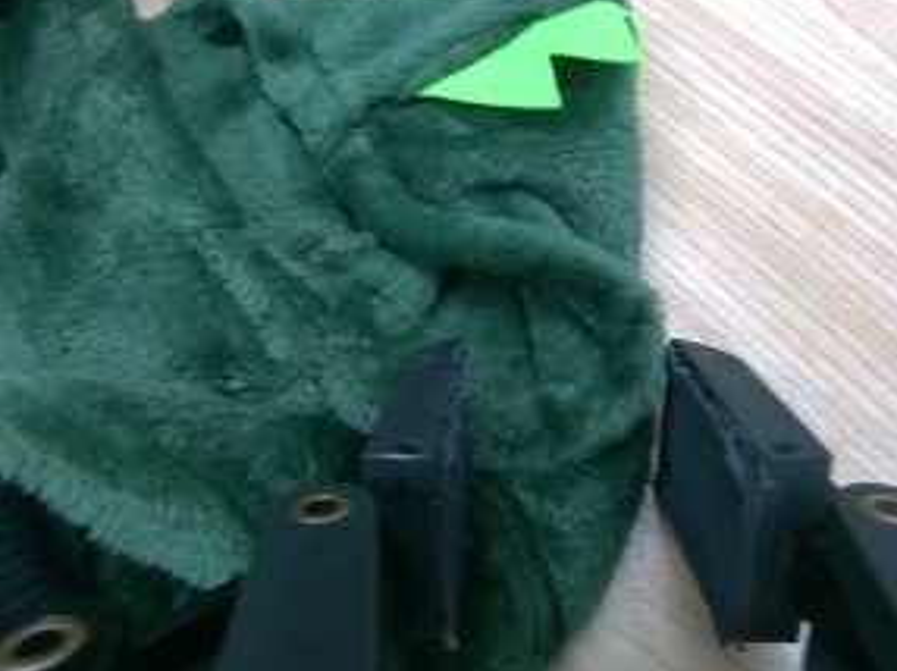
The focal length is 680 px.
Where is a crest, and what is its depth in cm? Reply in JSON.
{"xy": [537, 58], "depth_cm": 10.1}
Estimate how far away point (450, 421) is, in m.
0.08
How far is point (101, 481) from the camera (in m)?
0.07
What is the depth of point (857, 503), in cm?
6.6
